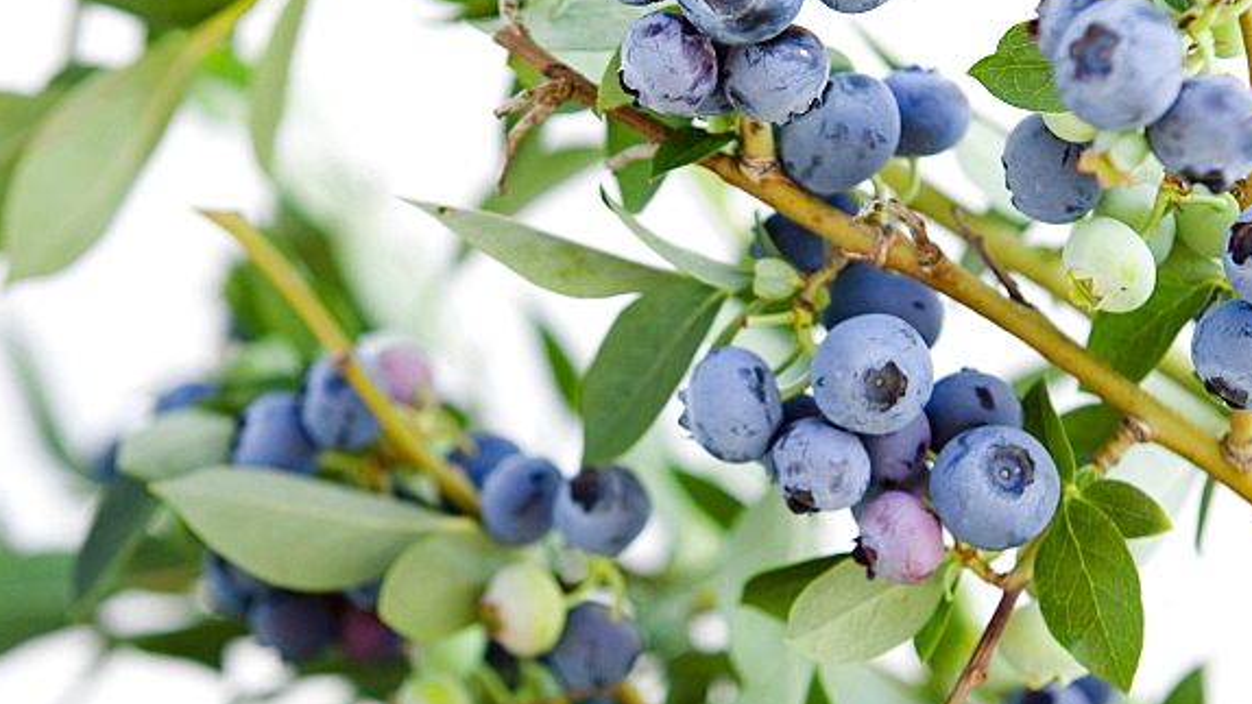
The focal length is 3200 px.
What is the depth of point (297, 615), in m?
0.502
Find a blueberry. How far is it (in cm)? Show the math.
Position in the image: (995, 487)
Edge pixels: (930, 474), (1058, 500)
Span in the image = sqrt((1058 - 930)^2 + (500 - 474)^2) = 131 px
Physical span ≈ 1.5 cm
Depth = focal length * physical span / span in the image = 3200 * 1.5 / 131 = 36.6 cm
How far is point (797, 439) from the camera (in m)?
0.361
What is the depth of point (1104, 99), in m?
0.321
